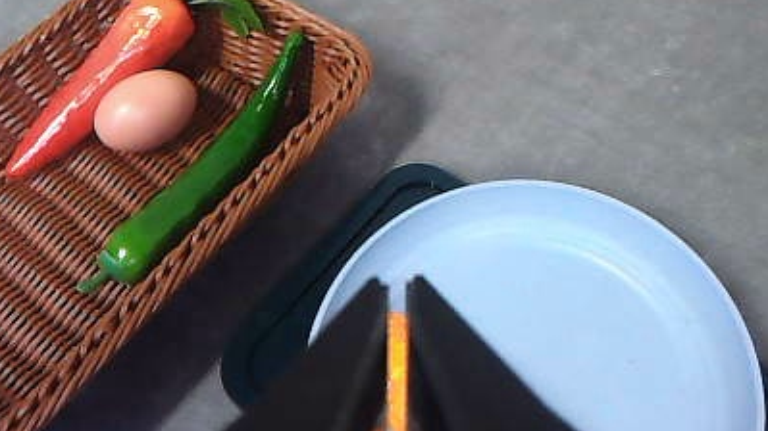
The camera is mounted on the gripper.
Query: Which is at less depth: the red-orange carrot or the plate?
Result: plate
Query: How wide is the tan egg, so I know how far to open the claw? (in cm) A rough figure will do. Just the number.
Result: 6
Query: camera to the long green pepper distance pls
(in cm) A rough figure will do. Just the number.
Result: 46
